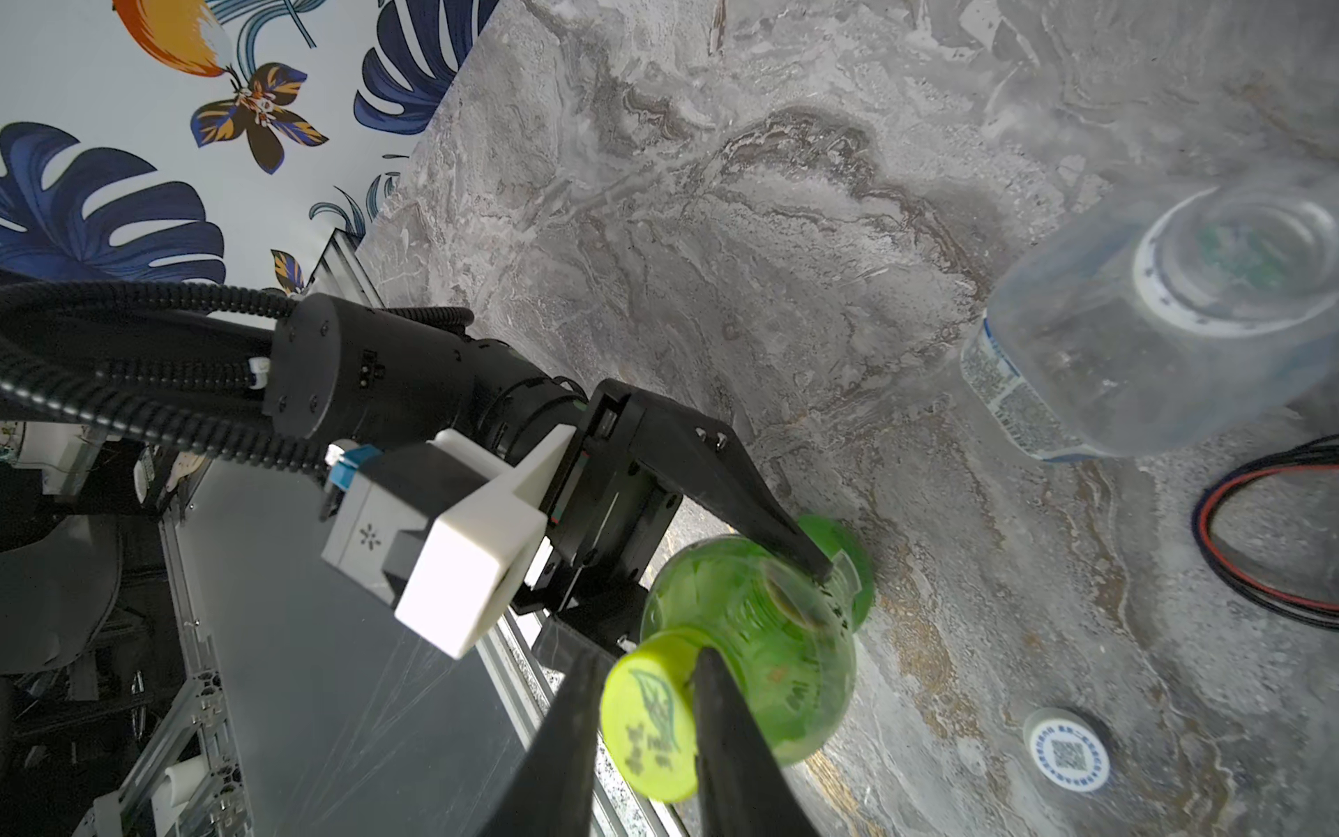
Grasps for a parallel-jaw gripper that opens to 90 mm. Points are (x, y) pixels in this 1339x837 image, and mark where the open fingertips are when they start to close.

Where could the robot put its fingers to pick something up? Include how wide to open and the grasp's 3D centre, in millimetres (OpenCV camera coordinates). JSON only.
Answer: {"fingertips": [[1012, 766], [1122, 729]], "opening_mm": 51, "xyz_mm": [206, 156, 231]}

